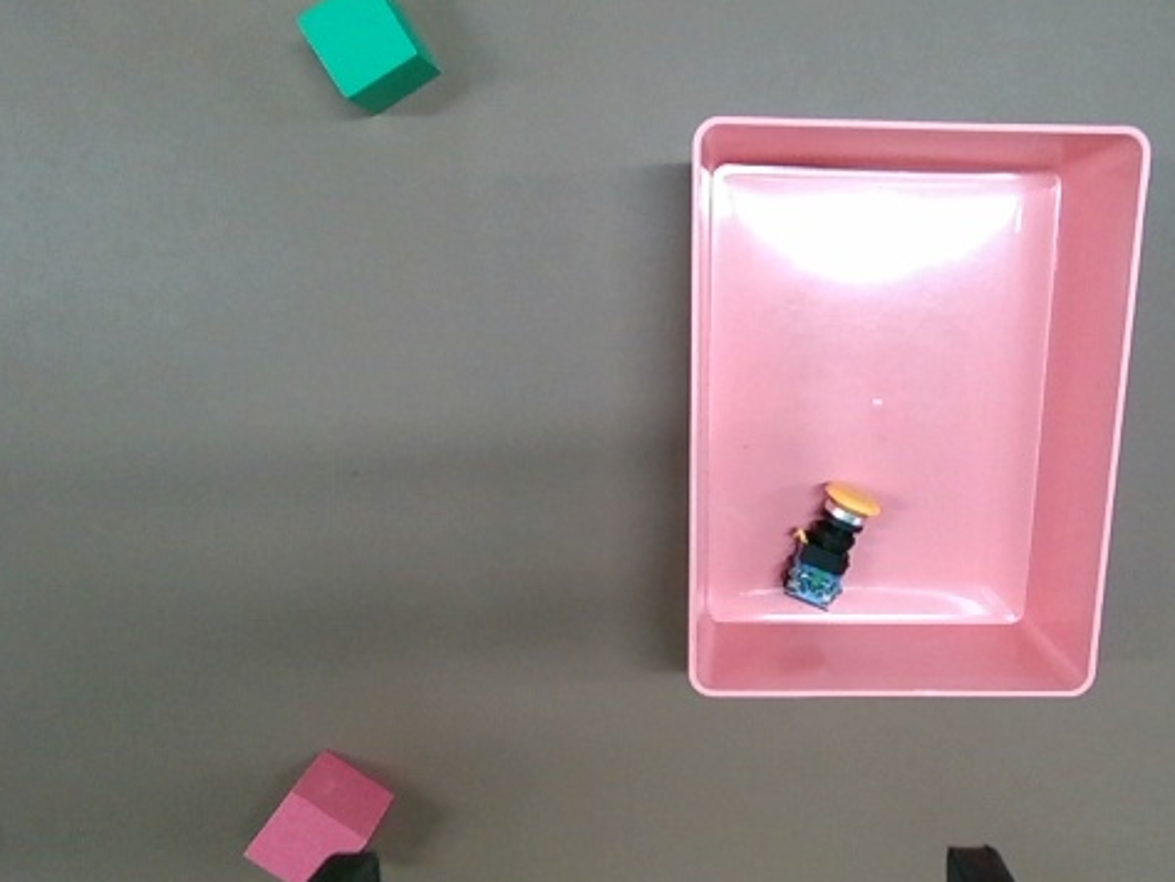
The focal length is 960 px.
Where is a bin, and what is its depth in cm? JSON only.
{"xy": [925, 147], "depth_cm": 54.1}
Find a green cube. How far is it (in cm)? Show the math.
Location: (368, 40)
Edge pixels: (328, 73), (408, 18)
Size in pixels = √((408 - 328)² + (73 - 18)²) = 97 px
Real size ≈ 5.4 cm
Distance = focal length × real size / size in pixels = 960 × 5.4 / 97 = 53.4 cm
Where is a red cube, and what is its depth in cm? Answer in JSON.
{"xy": [321, 821], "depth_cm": 62.4}
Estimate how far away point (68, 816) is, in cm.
68.5
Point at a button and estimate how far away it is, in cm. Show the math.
Location: (829, 543)
Edge pixels: (802, 599), (850, 488)
Size in pixels = √((850 - 802)² + (599 - 488)²) = 121 px
Real size ≈ 7.9 cm
Distance = focal length × real size / size in pixels = 960 × 7.9 / 121 = 62.7 cm
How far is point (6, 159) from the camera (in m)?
0.578
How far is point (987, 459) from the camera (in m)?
0.637
